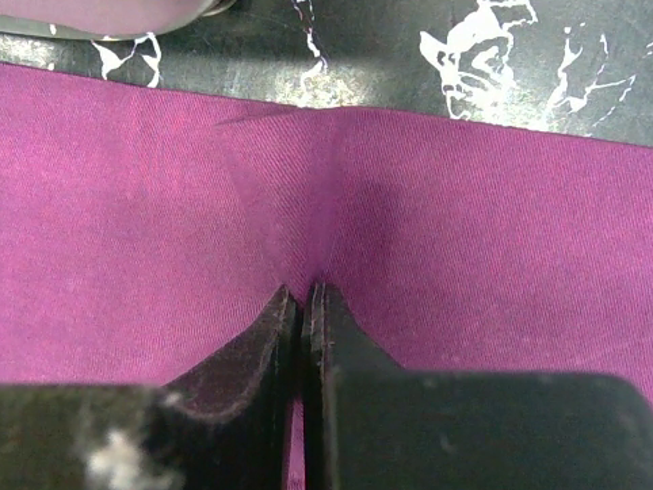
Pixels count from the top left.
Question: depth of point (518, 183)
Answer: Point (518, 183) sits about 5.4 inches away.

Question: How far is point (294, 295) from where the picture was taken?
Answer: Its depth is about 5.2 inches.

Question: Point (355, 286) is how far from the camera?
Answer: It's about 5.8 inches away.

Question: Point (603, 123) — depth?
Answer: Point (603, 123) sits about 5.1 inches away.

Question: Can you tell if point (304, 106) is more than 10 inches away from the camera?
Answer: No

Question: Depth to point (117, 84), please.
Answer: 5.7 inches from the camera.

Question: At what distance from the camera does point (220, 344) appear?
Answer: The depth is 6.3 inches.

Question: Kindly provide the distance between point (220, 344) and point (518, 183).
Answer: My estimate is 3.8 inches.

